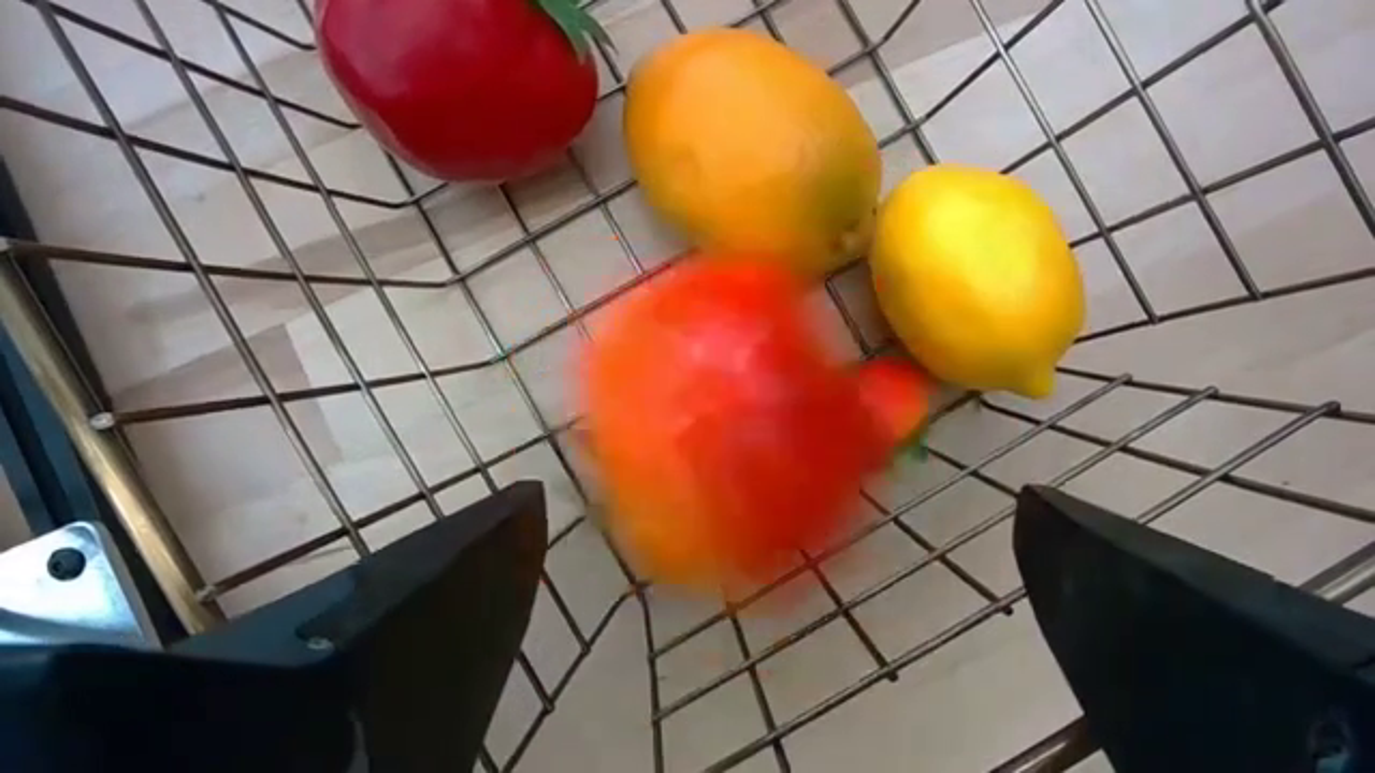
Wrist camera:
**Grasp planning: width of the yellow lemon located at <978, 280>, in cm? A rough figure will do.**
6 centimeters

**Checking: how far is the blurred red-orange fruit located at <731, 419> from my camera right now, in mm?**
155 millimeters

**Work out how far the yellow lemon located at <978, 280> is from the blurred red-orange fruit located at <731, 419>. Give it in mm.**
76 millimeters

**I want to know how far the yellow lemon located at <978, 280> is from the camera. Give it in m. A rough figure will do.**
0.18 meters

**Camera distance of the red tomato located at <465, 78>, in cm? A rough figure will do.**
16 centimeters

